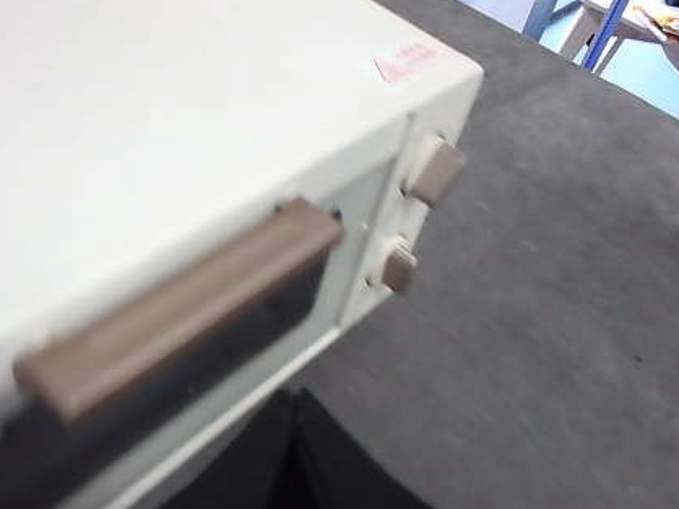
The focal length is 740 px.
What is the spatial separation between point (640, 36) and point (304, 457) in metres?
1.995

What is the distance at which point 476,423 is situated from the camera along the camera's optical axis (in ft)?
1.590

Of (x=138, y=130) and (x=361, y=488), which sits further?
(x=138, y=130)

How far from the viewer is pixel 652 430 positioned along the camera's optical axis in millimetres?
514

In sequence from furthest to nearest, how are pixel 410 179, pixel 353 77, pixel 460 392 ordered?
pixel 460 392 → pixel 410 179 → pixel 353 77

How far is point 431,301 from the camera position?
0.556 m

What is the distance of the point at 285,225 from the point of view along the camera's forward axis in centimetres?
29.4

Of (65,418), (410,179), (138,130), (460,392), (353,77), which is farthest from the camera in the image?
(460,392)

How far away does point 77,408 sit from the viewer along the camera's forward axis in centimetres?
21.9

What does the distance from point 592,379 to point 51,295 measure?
16.39 inches

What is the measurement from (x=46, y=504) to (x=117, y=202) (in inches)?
5.68

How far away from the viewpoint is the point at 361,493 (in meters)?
0.091

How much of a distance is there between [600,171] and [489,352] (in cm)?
28.5

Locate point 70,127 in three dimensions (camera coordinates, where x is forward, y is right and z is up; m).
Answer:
(0.286, -0.106, 0.050)

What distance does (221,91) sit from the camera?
32.5cm

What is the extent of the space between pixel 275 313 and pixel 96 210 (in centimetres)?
14.9

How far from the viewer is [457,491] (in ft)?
1.462

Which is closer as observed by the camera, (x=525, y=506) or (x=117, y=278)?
(x=117, y=278)

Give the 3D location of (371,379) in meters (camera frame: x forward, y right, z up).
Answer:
(0.491, 0.021, -0.083)

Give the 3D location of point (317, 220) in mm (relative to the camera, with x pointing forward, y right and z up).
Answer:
(302, -9, 14)

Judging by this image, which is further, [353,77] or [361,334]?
[361,334]

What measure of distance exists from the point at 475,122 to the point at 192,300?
54.3 centimetres

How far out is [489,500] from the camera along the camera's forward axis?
0.447 m
